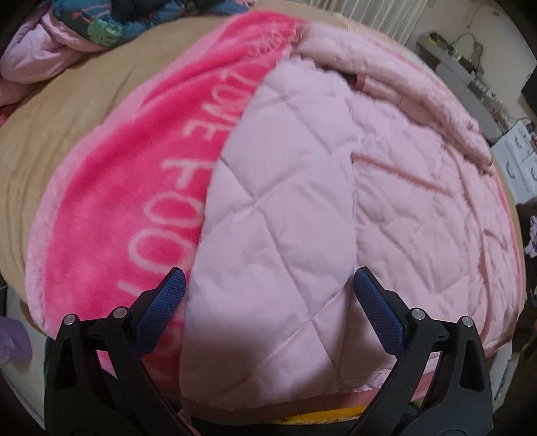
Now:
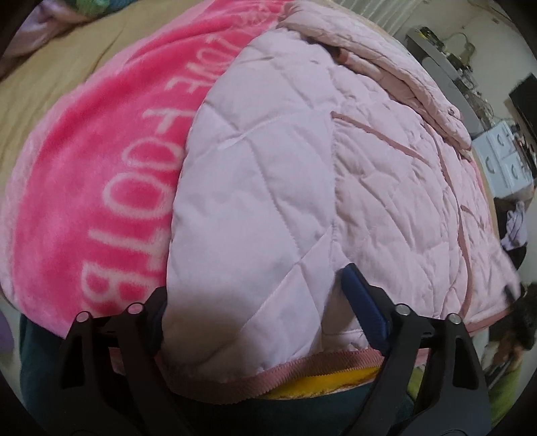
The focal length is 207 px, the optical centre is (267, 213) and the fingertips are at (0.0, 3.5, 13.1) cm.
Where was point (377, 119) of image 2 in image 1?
[397, 153]
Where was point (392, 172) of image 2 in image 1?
[413, 214]
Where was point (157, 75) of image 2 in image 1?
[174, 120]
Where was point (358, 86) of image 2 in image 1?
[377, 116]
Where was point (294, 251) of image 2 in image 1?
[304, 313]
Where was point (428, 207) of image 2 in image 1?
[447, 246]
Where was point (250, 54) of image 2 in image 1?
[265, 95]
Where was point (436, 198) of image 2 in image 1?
[456, 231]
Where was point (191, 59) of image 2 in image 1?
[207, 99]
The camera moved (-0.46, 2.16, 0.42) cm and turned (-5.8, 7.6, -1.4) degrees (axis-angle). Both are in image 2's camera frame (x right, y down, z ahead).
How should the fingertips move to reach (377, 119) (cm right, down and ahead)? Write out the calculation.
Same point in image 1: (397, 153)
Lens distortion: too large to triangulate
Estimated depth ~ 17.0 cm
Right of the camera ~ 10.9 cm
Down from the camera ~ -9.3 cm
Offset = (right, down, depth) - fingertips = (10.9, -9.3, 17.0) - (0.0, 3.5, 13.1) = (10.9, -12.8, 3.9) cm
Between the fingers? no
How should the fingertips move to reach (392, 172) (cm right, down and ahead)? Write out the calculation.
Same point in image 1: (413, 214)
Lens distortion: too large to triangulate
Estimated depth ~ 13.6 cm
Right of the camera ~ 9.6 cm
Down from the camera ~ -3.2 cm
Offset = (right, down, depth) - fingertips = (9.6, -3.2, 13.6) - (0.0, 3.5, 13.1) = (9.6, -6.7, 0.5) cm
Between the fingers? no
